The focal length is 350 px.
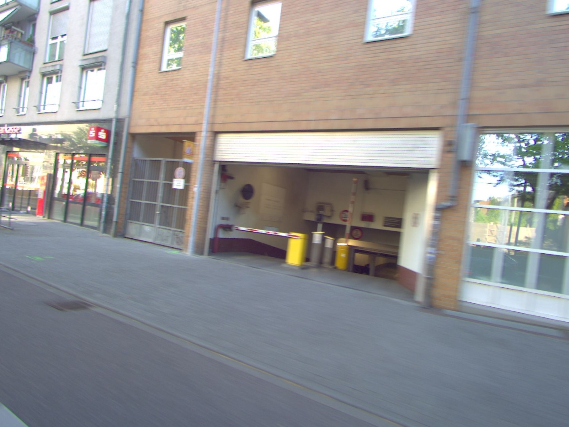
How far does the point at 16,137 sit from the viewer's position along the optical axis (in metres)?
16.2

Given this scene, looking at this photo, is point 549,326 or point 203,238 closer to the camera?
point 549,326

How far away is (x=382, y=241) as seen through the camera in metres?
21.0

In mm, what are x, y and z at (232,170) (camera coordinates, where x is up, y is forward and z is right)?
(1511, 12958, -1895)

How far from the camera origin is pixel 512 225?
735 centimetres

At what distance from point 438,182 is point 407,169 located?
2.82ft

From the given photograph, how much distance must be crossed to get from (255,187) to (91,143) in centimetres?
676

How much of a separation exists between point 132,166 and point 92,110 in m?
3.35

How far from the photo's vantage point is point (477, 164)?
7606mm

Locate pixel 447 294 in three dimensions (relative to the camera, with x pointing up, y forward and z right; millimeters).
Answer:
(-1704, 7628, 3568)

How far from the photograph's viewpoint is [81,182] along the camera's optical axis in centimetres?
1570

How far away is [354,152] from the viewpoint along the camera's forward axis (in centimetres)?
908

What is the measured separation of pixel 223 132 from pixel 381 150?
5151 mm

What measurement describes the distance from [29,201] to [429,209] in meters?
18.4

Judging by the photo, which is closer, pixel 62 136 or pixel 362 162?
pixel 362 162

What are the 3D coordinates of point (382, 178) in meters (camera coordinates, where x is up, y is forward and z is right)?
(1.57, 16.33, 4.58)

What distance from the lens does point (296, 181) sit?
56.3ft

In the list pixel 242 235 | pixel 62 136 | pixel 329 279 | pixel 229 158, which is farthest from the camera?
pixel 62 136

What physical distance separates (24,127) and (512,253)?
21107mm

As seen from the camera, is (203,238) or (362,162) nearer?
(362,162)

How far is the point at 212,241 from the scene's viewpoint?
1202 centimetres

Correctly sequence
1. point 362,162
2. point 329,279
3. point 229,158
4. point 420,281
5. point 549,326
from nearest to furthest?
point 549,326
point 420,281
point 362,162
point 329,279
point 229,158

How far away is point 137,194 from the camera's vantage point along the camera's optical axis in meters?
13.9
